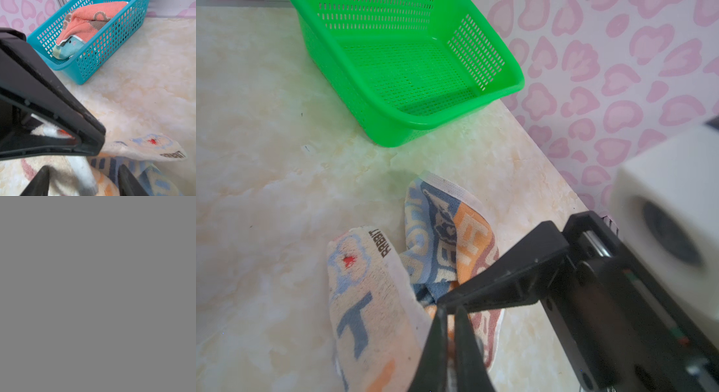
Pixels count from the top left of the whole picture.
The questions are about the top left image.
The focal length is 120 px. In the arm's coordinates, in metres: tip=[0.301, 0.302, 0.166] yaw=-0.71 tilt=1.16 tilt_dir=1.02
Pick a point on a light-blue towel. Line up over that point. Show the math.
Light-blue towel: pixel (71, 46)
Going straight down, the gripper lands at: (80, 171)
Error right in the picture ≈ -0.069 m
Error up in the picture ≈ 0.366 m
Picture right, in the arm's axes = (cos(yaw), sin(yaw)) = (cos(-0.71), sin(-0.71)) = (0.758, -0.652)
Picture up, in the arm's axes = (-sin(yaw), cos(yaw)) = (0.652, 0.758)
Move = error right × picture right + error up × picture up = -0.069 × (0.758, -0.652) + 0.366 × (0.652, 0.758) = (0.186, 0.322) m
Target = tip + move = (0.301, 0.302) + (0.186, 0.322) = (0.487, 0.624) m
Length of the move = √(0.186² + 0.322²) = 0.372 m
Lined up already (within 0.02 m)? 0.372 ≥ 0.02, so no
